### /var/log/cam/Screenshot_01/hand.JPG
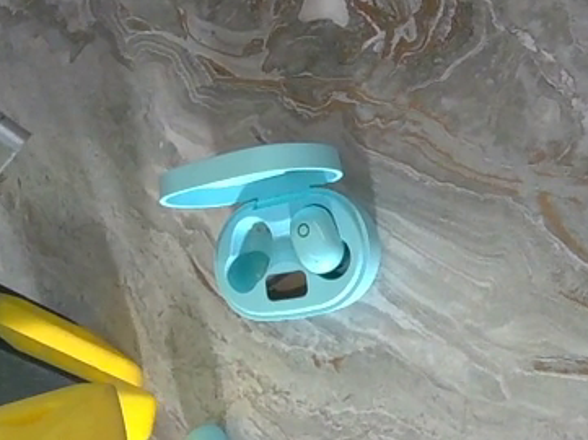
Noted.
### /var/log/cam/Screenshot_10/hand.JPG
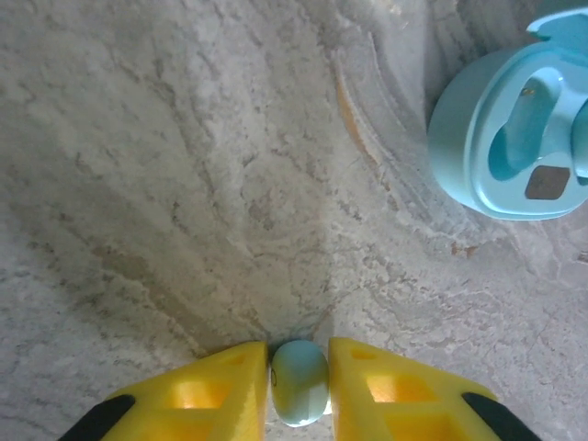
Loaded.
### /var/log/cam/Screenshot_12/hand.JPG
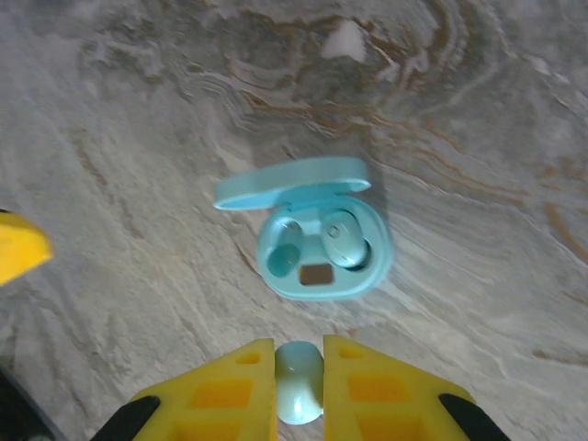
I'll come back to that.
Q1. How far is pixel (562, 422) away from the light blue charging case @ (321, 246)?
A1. The Euclidean distance from pixel (562, 422) to the light blue charging case @ (321, 246) measures 3.8 inches.

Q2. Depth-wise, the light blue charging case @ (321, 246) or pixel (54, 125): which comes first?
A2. The light blue charging case @ (321, 246) and pixel (54, 125) differ in depth, and the closer of them is the light blue charging case @ (321, 246).

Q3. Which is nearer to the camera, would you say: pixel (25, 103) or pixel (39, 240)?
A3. Weighing pixel (25, 103) against pixel (39, 240) for camera distance, the nearer is pixel (39, 240).

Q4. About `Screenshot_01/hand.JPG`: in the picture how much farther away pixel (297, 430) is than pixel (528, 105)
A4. The depth of pixel (297, 430) minus the depth of pixel (528, 105) comes out to 1.4 inches.

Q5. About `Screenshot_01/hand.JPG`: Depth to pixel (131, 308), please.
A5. The camera sees pixel (131, 308) at a depth of 10.6 inches.

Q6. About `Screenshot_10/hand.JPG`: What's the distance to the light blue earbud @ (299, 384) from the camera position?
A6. The camera's distance to the light blue earbud @ (299, 384) comes out to 3.4 inches.

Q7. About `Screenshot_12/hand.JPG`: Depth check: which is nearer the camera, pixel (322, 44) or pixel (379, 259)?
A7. Pixel (322, 44) and pixel (379, 259) differ in depth, and the closer of them is pixel (379, 259).

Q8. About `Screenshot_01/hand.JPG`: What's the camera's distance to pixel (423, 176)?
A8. Seen from the camera, pixel (423, 176) lies at a depth of 8.1 inches.

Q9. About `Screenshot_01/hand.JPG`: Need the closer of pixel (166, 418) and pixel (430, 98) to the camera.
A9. Between pixel (430, 98) and pixel (166, 418), the nearer to the camera turns out to be pixel (430, 98).

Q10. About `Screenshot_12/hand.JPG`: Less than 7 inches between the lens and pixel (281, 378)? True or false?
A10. true

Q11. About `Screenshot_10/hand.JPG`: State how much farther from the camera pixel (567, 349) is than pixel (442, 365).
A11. The difference in camera distance, pixel (567, 349) minus pixel (442, 365), is 1.5 inches.

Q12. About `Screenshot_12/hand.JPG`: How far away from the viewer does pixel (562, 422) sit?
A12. The camera is separated from pixel (562, 422) by 4.6 inches.

